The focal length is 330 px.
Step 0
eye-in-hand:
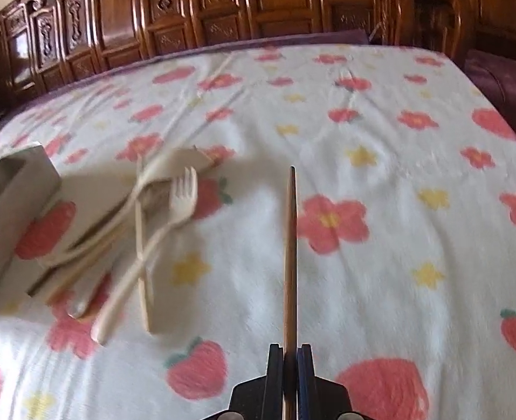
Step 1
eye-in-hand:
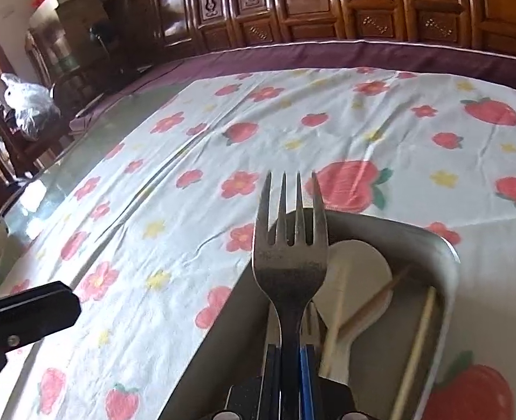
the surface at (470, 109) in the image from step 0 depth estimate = 33.8 cm
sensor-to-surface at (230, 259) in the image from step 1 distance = 28.7 cm
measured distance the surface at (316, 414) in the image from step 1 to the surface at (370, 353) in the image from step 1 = 13.5 cm
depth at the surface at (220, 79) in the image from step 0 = 48.9 cm
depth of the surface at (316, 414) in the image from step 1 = 7.3 cm
